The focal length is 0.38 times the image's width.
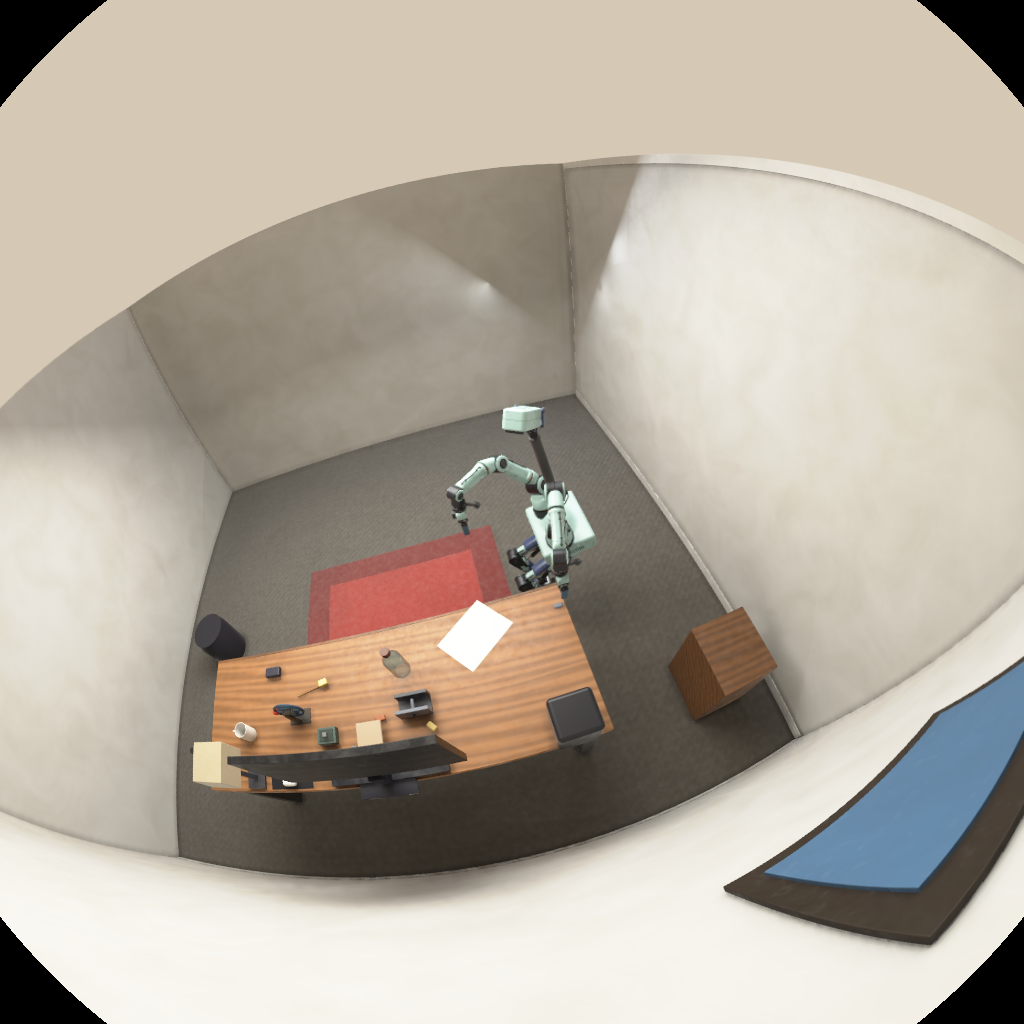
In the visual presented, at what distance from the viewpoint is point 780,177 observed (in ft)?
3.008

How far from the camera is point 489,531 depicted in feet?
10.301

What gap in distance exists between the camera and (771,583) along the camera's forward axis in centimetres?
189.2

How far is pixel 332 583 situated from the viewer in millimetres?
2943

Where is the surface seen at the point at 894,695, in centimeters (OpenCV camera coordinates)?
(148.0, 71.0, 88.2)

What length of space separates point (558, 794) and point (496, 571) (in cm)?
161.1

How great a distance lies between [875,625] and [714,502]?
4.392ft

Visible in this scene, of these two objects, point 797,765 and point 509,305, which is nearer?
point 797,765

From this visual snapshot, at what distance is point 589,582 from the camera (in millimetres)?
2729

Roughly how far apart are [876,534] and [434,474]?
3.461 metres

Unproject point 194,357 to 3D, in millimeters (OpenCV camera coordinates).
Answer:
(-3180, -1548, 2823)

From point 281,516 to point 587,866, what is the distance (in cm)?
392.6

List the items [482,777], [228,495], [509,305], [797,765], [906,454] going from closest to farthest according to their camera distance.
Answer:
[906,454], [797,765], [482,777], [509,305], [228,495]

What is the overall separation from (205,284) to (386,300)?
1.822m

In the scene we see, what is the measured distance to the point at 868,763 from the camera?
49.8 centimetres

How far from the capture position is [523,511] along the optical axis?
10.710 feet

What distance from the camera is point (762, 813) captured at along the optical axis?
68.0 centimetres

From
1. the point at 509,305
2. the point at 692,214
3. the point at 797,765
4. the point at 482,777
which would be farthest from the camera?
the point at 509,305

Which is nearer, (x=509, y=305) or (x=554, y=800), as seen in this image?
(x=554, y=800)

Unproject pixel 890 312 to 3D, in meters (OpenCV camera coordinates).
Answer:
(1.299, -0.685, 0.771)

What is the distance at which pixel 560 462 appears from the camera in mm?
3632

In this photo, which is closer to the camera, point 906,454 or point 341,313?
point 906,454

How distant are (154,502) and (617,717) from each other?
4157mm
